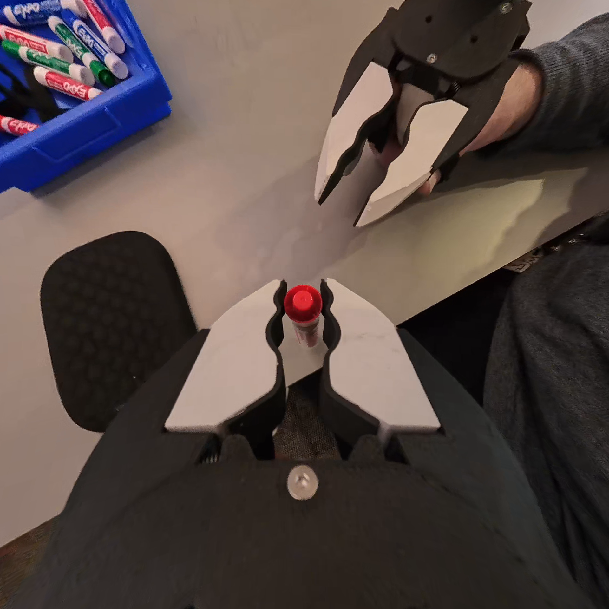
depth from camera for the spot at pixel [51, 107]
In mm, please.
About 301 millimeters.
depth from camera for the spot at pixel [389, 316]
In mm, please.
About 246 millimeters.
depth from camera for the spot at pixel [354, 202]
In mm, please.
About 272 millimeters.
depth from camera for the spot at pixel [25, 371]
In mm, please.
About 247 millimeters.
